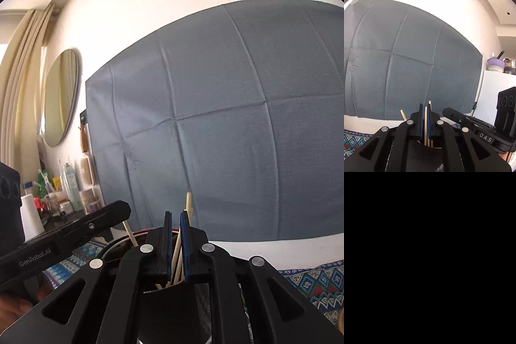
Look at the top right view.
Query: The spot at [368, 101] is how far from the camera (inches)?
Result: 10.7
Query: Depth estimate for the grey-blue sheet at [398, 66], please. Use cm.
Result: 31.3
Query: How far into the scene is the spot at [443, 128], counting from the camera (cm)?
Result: 6.9
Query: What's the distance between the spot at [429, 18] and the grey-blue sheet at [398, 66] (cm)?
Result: 31.8
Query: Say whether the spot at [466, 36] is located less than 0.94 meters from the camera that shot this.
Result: yes
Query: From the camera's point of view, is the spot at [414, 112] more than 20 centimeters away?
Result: yes
